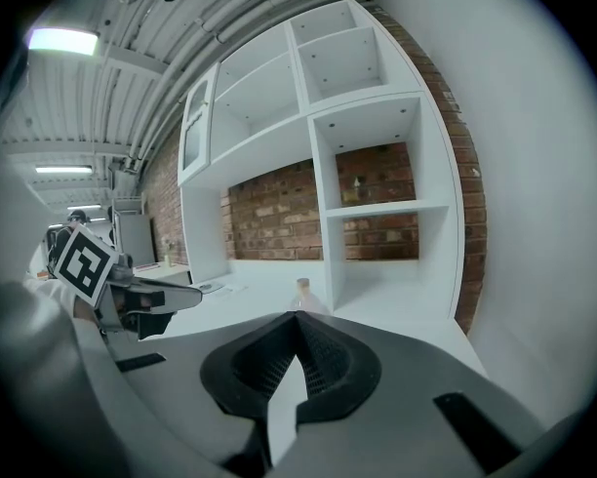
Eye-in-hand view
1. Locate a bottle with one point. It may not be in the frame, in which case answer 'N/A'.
(304, 295)
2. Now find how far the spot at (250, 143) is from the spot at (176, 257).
1.683 m
